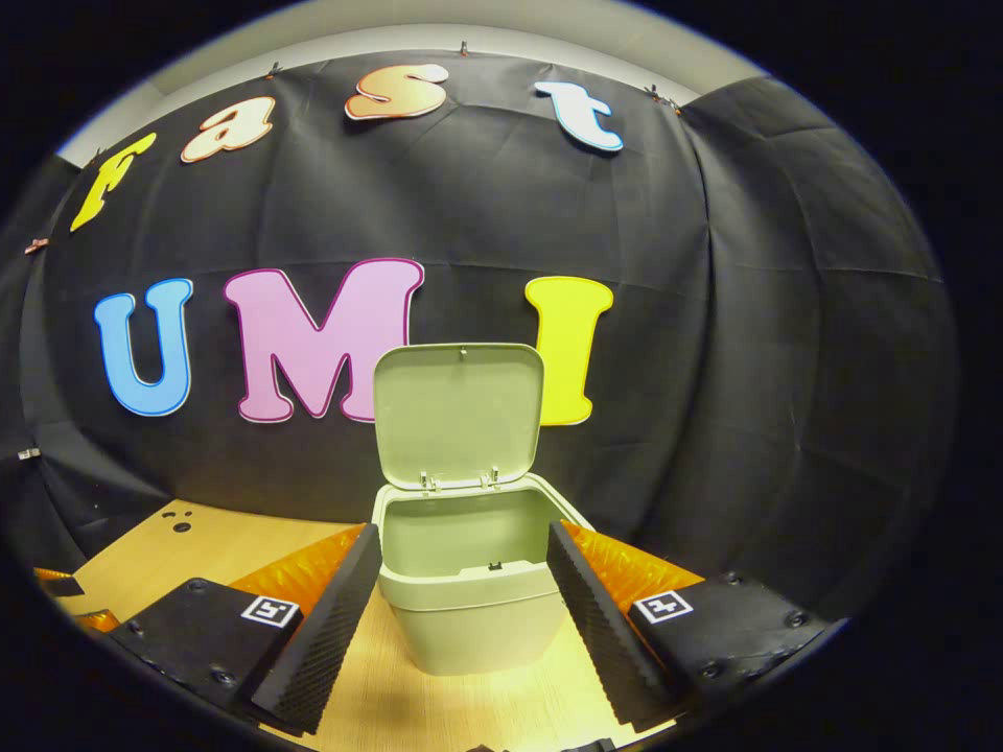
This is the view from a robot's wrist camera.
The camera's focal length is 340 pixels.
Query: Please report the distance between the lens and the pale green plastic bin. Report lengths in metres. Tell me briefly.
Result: Approximately 0.410 m.
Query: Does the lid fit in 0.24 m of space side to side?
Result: yes
